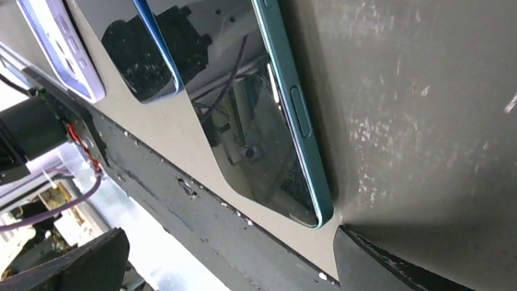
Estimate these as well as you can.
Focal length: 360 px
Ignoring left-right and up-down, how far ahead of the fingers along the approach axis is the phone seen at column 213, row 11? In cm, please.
Estimated 3.8 centimeters.
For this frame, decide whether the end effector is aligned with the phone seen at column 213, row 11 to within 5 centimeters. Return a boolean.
False
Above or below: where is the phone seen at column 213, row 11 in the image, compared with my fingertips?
The phone seen at column 213, row 11 appears above the fingertips in the image.
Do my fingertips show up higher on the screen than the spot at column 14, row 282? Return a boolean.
True.
